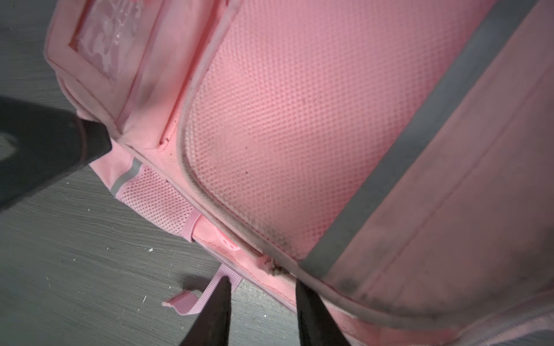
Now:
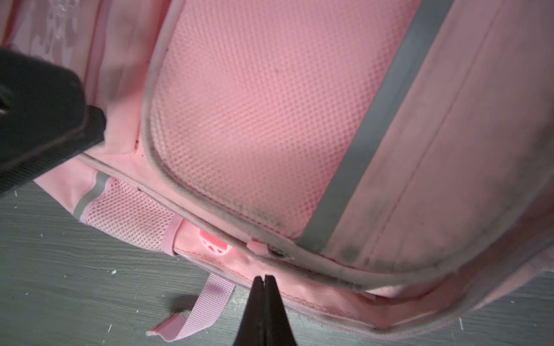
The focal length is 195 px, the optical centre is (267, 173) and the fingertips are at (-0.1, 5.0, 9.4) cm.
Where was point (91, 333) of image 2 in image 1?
[128, 301]
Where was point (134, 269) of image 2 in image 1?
[169, 249]
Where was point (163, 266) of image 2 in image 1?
[196, 249]
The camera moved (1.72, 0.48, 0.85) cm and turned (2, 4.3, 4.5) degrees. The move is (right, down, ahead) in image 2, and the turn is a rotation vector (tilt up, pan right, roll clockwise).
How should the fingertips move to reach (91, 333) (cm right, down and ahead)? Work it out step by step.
Match in image 1: (128, 301)
Lens distortion: small
With the camera's turn undone = (128, 301) rotated by (-2, -4.3, -4.5) degrees = (113, 331)
Shift in x = 113 - 91 = 22 px
Pixels from centre = 113 - 267 = -154 px
Depth = (focal length * move right - pixels from centre * move ahead) / shift = (195 * 1.72 - (-154) * 0.85) / 22 = (335.4 - (-130.9)) / 22 = 466.3 / 22 = 21.2 cm
Right of the camera ≈ -19.2 cm
Down from the camera ≈ 16.4 cm
From the fingertips = (right, down, depth) - fingertips = (-19.2, 16.4, 21.2) - (-0.1, 5.0, 9.4) = (-19.1, 11.4, 11.8) cm
Would the fingertips close on that exact spot? no
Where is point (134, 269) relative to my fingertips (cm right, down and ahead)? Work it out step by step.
Match in image 1: (169, 249)
Lens distortion: small
With the camera's turn undone = (169, 249) rotated by (-2, -4.3, -4.5) degrees = (155, 269)
Shift in x = 155 - 134 = 21 px
Pixels from centre = 155 - 267 = -112 px
Depth = (focal length * move right - pixels from centre * move ahead) / shift = (195 * 1.72 - (-112) * 0.85) / 21 = (335.4 - (-95.2)) / 21 = 430.6 / 21 = 20.5 cm
Right of the camera ≈ -14.0 cm
Down from the camera ≈ 9.4 cm
From the fingertips = (right, down, depth) - fingertips = (-14.0, 9.4, 20.5) - (-0.1, 5.0, 9.4) = (-13.9, 4.4, 11.1) cm
Would the fingertips close on that exact spot? no
